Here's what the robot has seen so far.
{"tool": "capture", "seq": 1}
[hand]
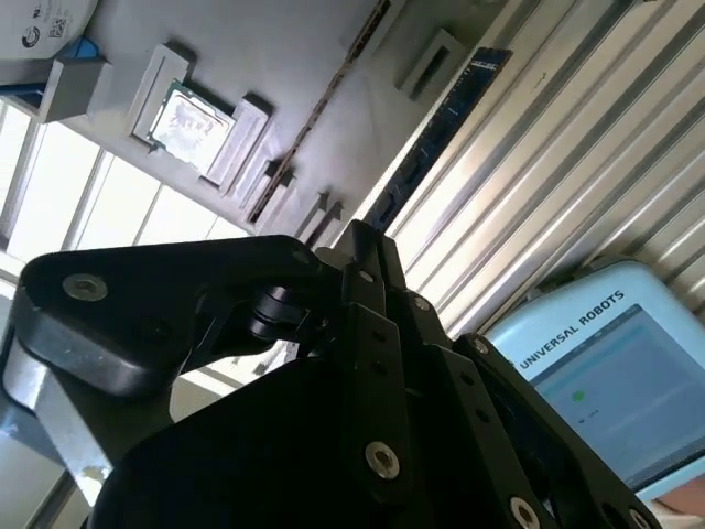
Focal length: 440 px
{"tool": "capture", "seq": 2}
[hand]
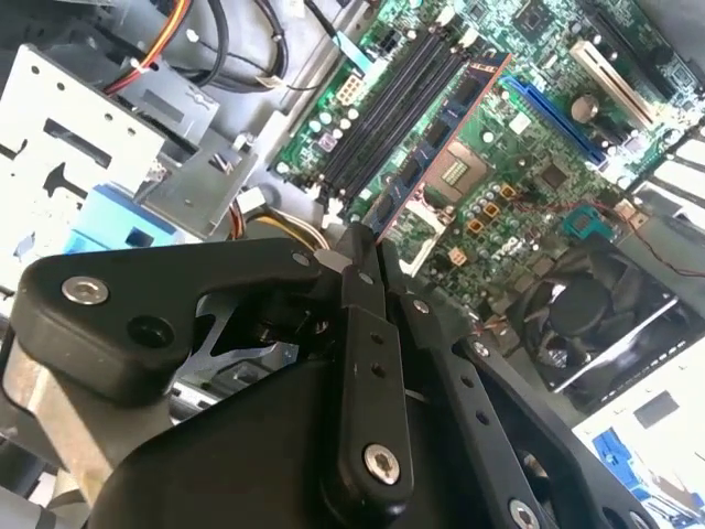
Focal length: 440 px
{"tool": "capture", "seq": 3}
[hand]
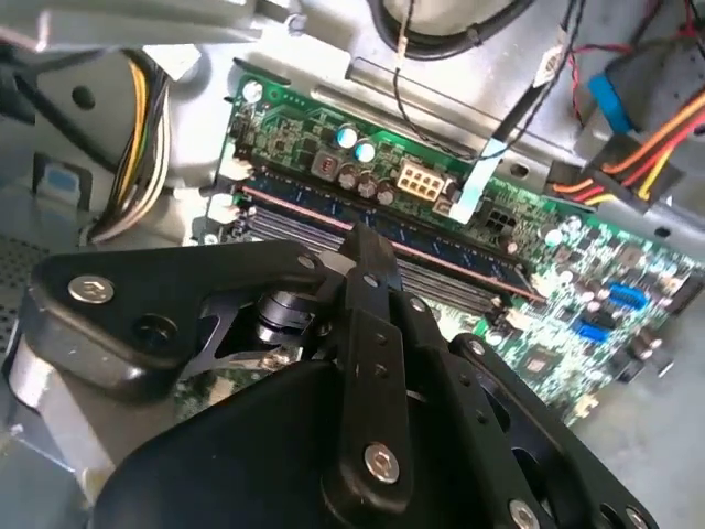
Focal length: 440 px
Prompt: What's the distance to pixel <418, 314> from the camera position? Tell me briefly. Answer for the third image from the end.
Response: About 0.116 meters from the camera.

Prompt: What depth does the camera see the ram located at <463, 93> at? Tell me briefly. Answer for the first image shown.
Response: That's 0.150 meters.

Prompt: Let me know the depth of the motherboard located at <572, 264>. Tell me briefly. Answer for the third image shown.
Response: 0.218 meters.

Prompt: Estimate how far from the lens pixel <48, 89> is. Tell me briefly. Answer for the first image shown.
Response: The camera is 0.203 meters from pixel <48, 89>.

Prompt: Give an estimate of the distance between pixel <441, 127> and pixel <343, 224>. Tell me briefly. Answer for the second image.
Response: approx 0.234 meters

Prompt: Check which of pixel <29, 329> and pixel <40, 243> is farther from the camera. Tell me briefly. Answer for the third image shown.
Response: Pixel <40, 243> is further away.

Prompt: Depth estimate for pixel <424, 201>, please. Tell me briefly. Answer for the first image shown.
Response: It's 0.276 meters away.

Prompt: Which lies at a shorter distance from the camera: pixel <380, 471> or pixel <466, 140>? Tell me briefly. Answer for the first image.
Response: That would be pixel <380, 471>.

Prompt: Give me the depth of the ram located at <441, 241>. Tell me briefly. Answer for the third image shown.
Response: 0.197 meters, roughly.

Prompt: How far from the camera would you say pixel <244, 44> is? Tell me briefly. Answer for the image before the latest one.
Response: Roughly 0.315 meters.

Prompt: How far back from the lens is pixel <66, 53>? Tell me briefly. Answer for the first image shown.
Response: Approximately 0.212 meters.

